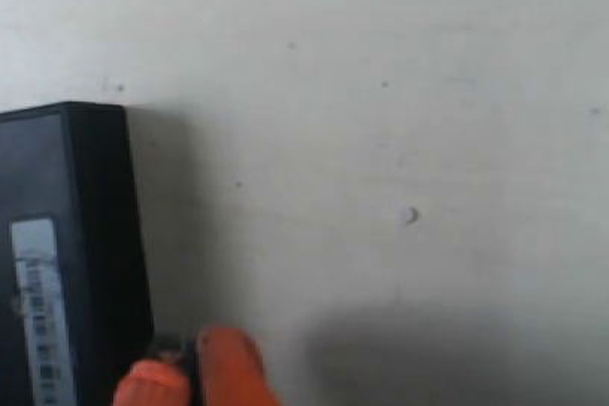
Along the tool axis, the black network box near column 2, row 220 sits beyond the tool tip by 2.6 centimeters.
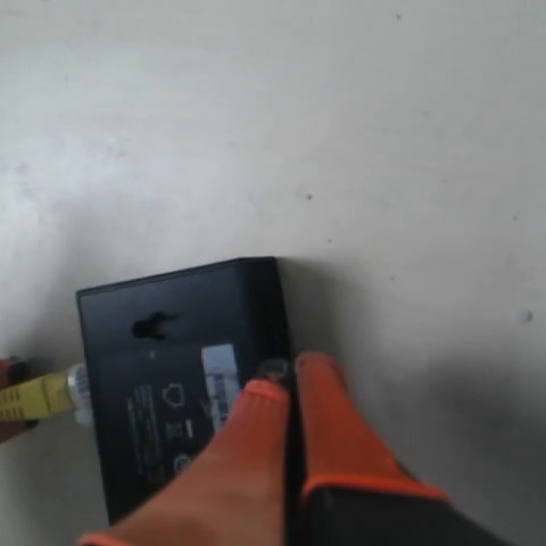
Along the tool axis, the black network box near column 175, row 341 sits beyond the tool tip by 2.1 centimeters.
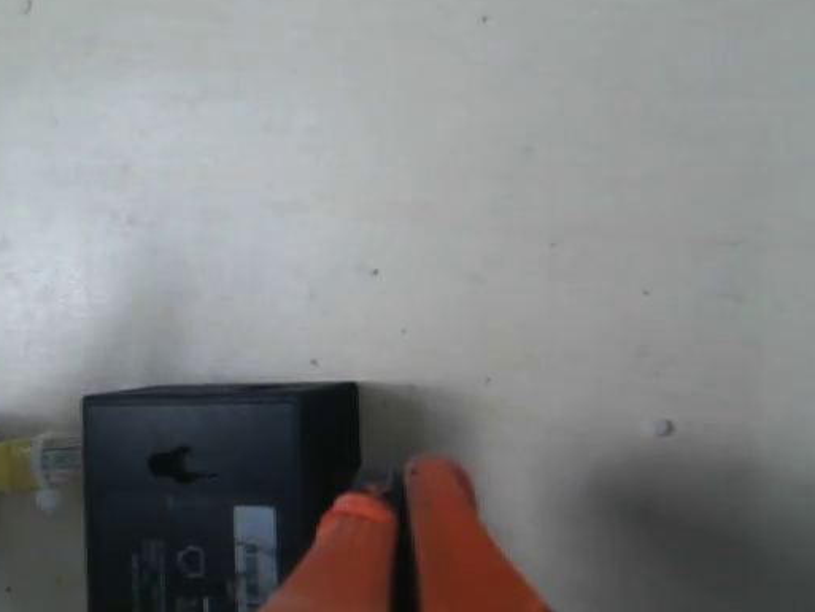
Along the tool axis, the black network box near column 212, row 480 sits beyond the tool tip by 1.9 centimeters.
